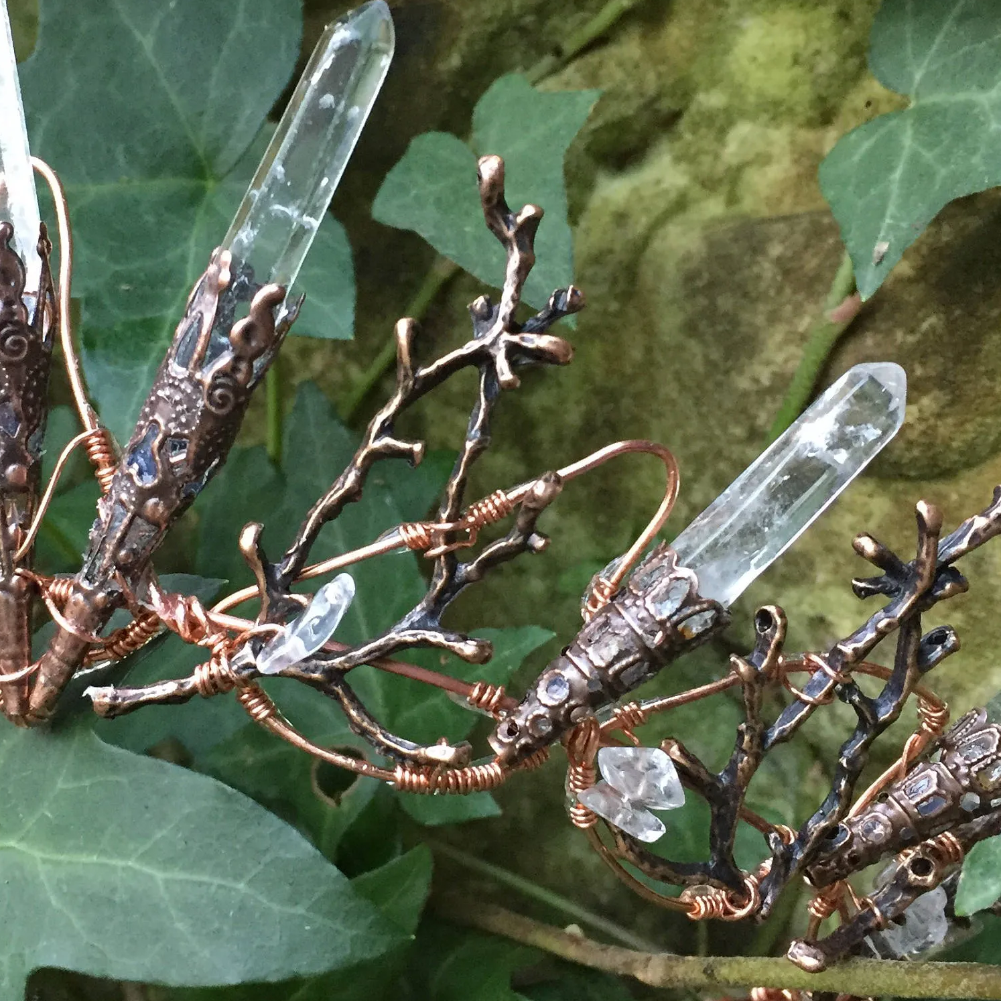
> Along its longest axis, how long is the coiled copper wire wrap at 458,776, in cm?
1.3
